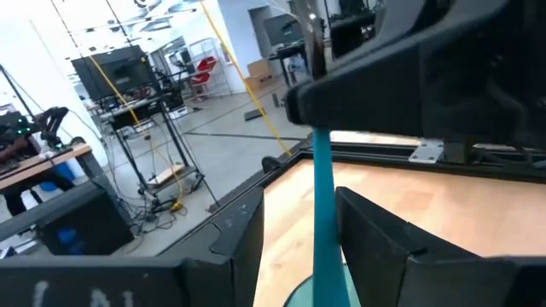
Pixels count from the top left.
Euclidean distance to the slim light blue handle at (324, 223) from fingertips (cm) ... 1.6
